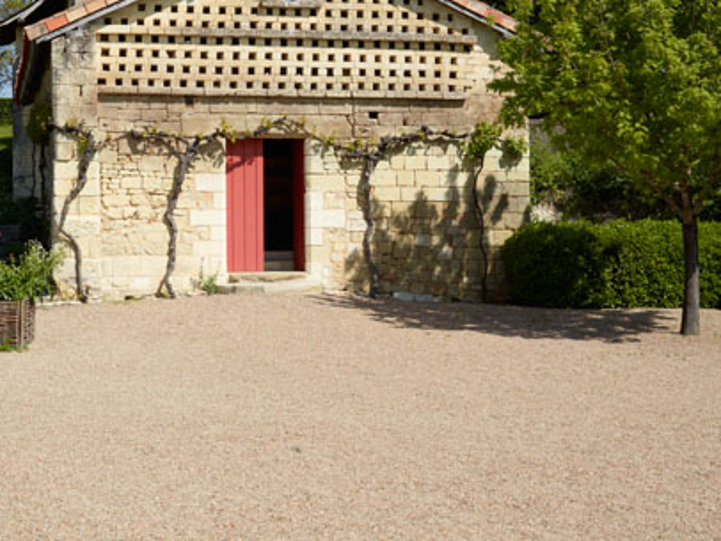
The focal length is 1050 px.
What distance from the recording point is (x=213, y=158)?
14.7 meters

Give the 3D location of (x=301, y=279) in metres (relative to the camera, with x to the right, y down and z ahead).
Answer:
(-0.86, 0.12, 15.14)

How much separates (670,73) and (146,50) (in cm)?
708

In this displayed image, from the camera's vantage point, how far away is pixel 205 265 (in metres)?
14.8

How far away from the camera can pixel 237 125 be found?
14781 millimetres

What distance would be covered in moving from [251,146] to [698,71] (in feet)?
20.7

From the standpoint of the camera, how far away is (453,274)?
15.6 meters

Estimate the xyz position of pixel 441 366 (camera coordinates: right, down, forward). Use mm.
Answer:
(774, 923, 10409)

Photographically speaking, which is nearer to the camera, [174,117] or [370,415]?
[370,415]

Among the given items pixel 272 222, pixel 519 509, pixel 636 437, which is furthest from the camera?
pixel 272 222

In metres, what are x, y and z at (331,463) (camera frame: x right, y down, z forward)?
(-0.19, 1.19, 6.61)

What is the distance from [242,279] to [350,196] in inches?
77.7

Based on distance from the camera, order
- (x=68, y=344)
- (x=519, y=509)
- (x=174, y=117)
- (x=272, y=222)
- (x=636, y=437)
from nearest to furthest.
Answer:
1. (x=519, y=509)
2. (x=636, y=437)
3. (x=68, y=344)
4. (x=174, y=117)
5. (x=272, y=222)

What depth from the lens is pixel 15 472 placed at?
6.11 m

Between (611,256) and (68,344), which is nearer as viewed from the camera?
(68,344)

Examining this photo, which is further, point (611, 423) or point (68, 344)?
point (68, 344)

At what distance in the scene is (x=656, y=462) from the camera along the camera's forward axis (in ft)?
22.6

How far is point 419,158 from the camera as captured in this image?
1538cm

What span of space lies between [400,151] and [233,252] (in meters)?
2.84

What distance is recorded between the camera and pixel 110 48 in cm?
1421

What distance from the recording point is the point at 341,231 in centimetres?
1523

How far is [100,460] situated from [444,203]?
9684 millimetres

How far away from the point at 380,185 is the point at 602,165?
3.79 m
